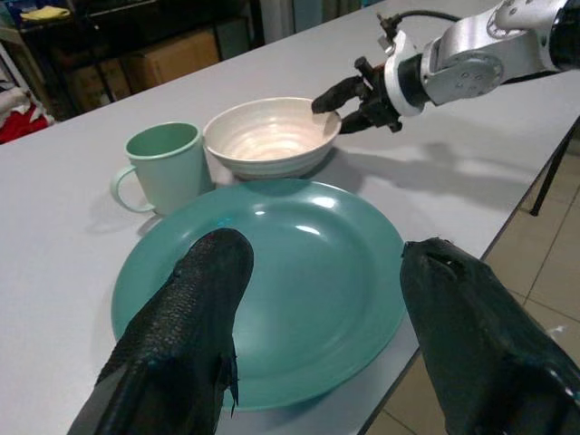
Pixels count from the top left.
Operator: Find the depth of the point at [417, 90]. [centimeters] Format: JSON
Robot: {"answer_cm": 34}
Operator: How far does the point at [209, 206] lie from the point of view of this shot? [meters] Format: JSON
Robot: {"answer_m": 0.35}
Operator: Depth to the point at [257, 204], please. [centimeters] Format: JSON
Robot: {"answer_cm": 35}
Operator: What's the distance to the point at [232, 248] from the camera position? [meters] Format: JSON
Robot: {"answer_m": 0.09}
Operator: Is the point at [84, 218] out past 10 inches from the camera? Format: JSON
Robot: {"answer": true}
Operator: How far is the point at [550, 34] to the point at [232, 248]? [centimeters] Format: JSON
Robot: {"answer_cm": 30}
